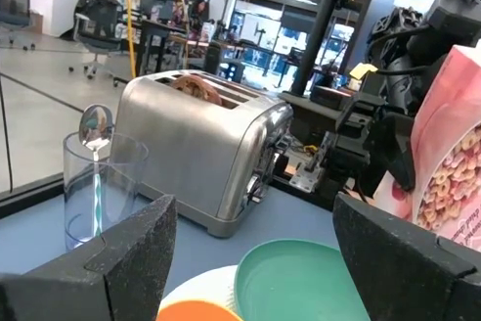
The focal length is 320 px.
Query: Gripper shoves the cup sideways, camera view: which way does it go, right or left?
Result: Left.
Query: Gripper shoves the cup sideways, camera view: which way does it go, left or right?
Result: Left.
